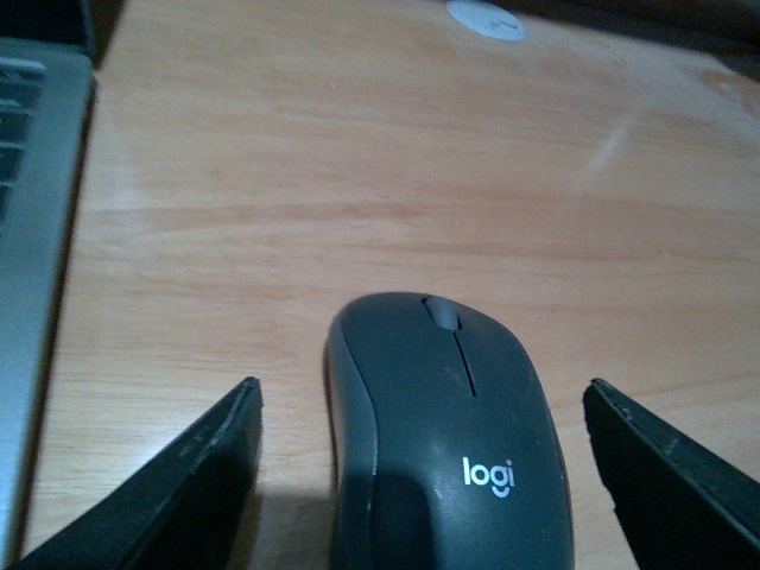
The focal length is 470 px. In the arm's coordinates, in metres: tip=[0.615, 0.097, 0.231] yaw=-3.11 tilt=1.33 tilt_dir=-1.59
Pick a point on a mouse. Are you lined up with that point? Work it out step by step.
Mouse: at (445, 441)
Spot straight below the gripper: (401, 426)
Gap right in the image: about 0.010 m
Gap up in the image: about -0.003 m
Image right, in the arm's axes = (cos(yaw), sin(yaw)) = (cos(-3.11), sin(-3.11)) = (-1.000, -0.032)
Image up, in the arm's axes = (-sin(yaw), cos(yaw)) = (0.032, -1.000)
Move = gap right * image right + gap up * image up = 0.010 * (-1.000, -0.032) + (-0.003) * (0.032, -1.000) = (-0.010, 0.003) m
Target = tip + move = (0.615, 0.097) + (-0.010, 0.003) = (0.605, 0.100) m
Distance to move = sqrt((-0.010)^2 + 0.003^2) = 0.010 m
Lined up (within 0.02 m)? 0.010 < 0.02, so yes
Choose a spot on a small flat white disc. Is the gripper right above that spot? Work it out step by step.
Small flat white disc: at (487, 18)
Spot straight below the gripper: (401, 426)
Gap right in the image: about 0.082 m
Gap up in the image: about 0.386 m
Image right, in the arm's axes = (cos(yaw), sin(yaw)) = (cos(-3.11), sin(-3.11)) = (-1.000, -0.032)
Image up, in the arm's axes = (-sin(yaw), cos(yaw)) = (0.032, -1.000)
Move = gap right * image right + gap up * image up = 0.082 * (-1.000, -0.032) + 0.386 * (0.032, -1.000) = (-0.070, -0.389) m
Target = tip + move = (0.615, 0.097) + (-0.070, -0.389) = (0.545, -0.292) m
Distance to move = sqrt((-0.070)^2 + (-0.389)^2) = 0.395 m
Lined up (within 0.02 m)? 0.395 >= 0.02, so no
